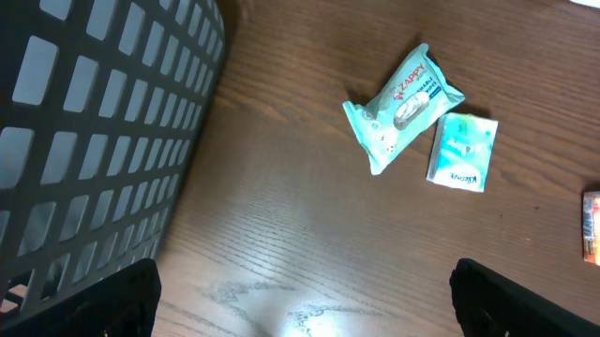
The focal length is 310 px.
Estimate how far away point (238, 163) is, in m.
0.351
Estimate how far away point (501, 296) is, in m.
0.069
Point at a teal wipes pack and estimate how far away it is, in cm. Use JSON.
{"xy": [417, 96], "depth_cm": 29.6}
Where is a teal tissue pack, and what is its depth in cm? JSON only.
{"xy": [465, 134], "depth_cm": 30.3}
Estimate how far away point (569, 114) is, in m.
0.322
